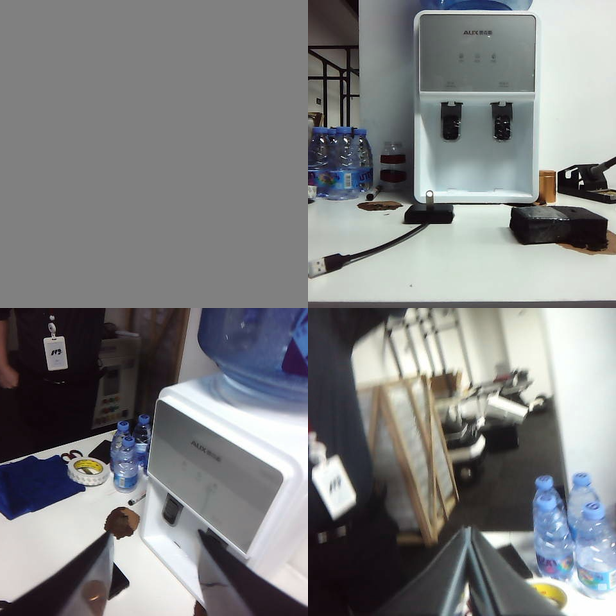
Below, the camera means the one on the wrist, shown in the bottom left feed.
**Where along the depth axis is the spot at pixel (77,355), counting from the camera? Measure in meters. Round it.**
1.12m

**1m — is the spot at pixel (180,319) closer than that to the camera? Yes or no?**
no

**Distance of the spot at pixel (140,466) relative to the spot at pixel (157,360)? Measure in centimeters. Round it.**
159cm

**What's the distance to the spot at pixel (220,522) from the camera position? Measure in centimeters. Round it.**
44cm

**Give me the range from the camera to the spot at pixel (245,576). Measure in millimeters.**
75mm

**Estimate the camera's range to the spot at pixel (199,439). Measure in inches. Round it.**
16in

